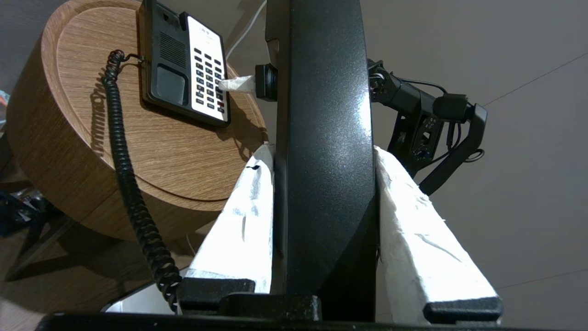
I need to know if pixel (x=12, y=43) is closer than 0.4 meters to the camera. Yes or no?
No.
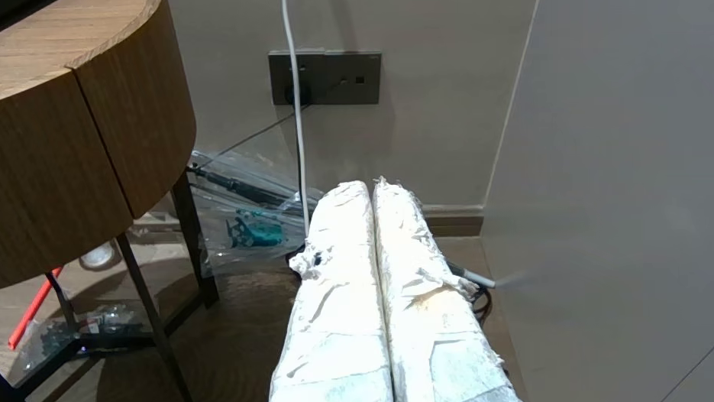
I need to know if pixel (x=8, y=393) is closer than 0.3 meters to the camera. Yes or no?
No.
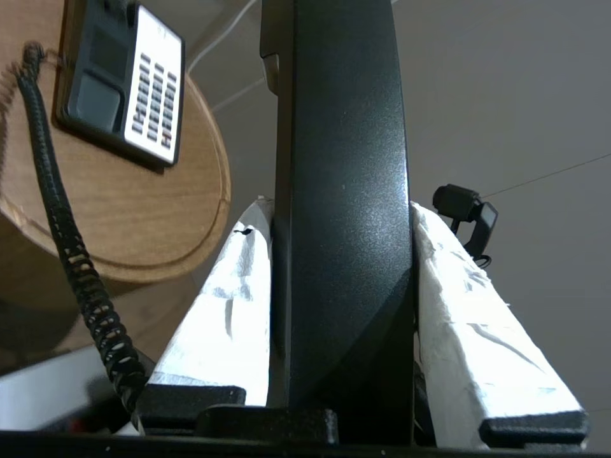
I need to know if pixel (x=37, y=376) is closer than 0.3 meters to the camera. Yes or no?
No.
